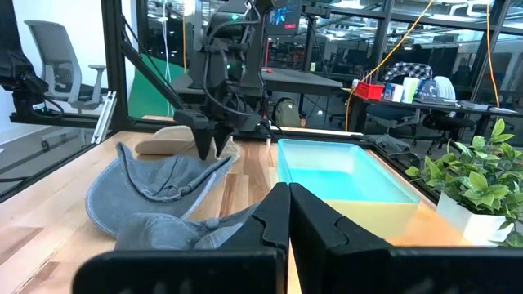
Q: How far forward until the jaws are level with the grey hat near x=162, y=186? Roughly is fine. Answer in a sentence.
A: It's 29 cm.
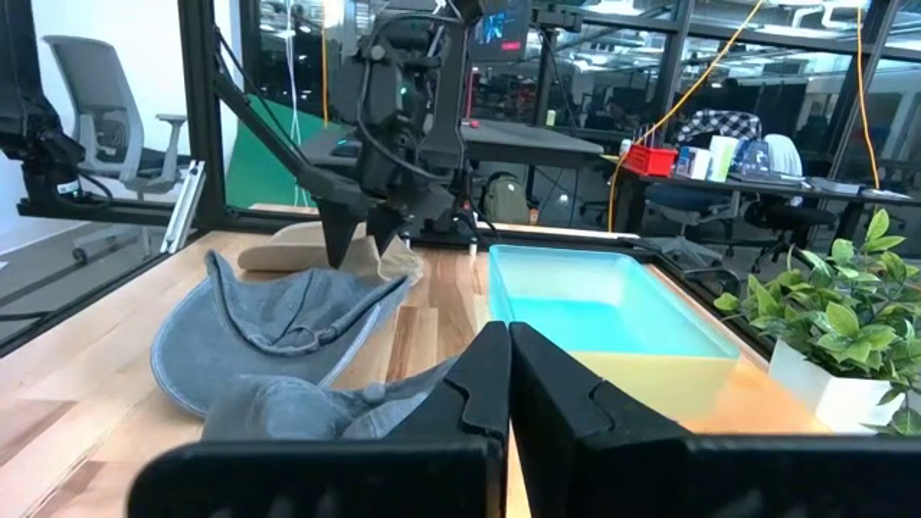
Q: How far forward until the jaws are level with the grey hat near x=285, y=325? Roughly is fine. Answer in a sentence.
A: It's 30 cm.
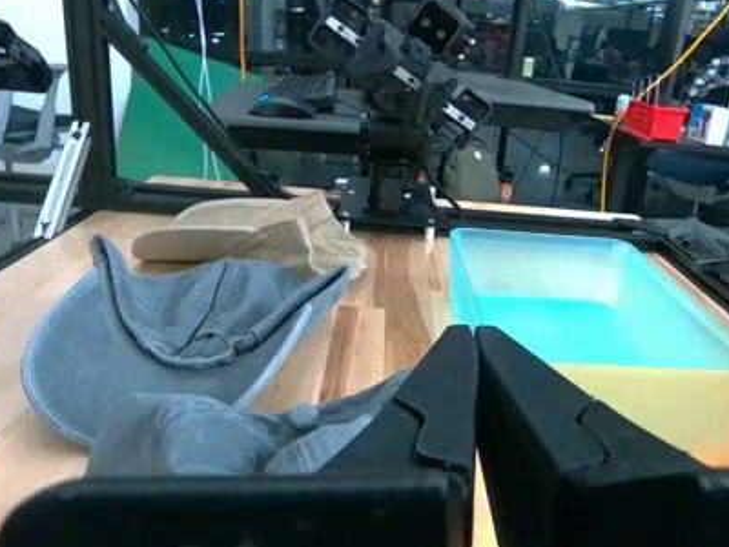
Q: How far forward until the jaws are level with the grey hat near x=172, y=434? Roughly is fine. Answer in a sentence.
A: It's 12 cm.
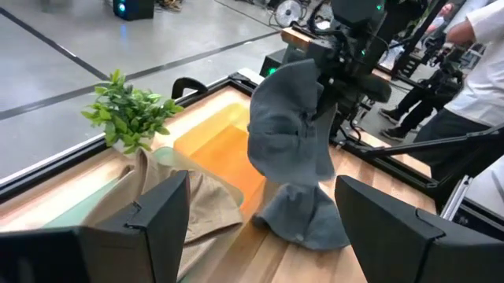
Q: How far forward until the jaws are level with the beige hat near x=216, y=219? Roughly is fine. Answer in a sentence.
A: It's 23 cm.
